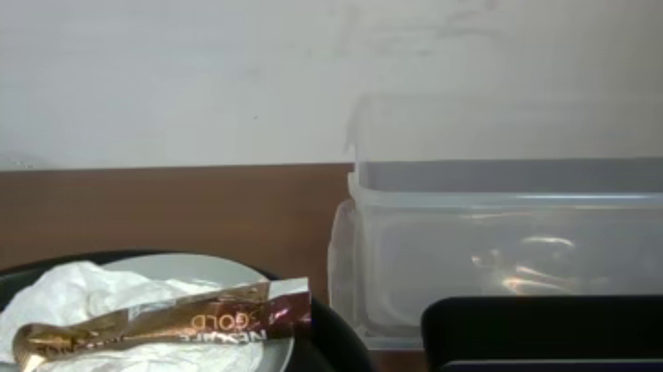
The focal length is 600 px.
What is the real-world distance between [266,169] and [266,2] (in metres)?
0.164

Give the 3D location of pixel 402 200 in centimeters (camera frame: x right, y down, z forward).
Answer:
(3.7, 0.8, 31.5)

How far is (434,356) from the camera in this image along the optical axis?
341mm

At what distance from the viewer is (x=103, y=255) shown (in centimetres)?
42.9

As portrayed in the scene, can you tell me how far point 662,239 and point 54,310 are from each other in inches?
14.36

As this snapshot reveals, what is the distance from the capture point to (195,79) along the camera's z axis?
1.969ft

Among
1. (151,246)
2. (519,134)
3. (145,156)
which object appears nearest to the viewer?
(151,246)

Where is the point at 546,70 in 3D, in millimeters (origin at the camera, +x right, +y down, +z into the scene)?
(212, -113, 592)

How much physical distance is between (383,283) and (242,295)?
0.083m

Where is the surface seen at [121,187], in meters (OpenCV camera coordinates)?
(-0.208, 0.002, 0.592)

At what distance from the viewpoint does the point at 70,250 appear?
486 mm

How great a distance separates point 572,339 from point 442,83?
12.70 inches

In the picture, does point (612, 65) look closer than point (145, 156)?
Yes

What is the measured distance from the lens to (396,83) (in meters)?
0.600

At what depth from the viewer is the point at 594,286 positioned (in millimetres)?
353

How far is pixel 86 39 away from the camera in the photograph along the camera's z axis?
584mm

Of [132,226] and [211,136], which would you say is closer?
[132,226]

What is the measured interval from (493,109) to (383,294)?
0.774 ft

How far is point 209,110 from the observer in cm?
61.3

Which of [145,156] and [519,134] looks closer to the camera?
[519,134]

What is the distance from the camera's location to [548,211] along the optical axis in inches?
12.45

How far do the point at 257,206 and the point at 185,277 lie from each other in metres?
0.149

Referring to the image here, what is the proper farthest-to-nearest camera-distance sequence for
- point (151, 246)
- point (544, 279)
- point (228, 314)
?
1. point (151, 246)
2. point (544, 279)
3. point (228, 314)
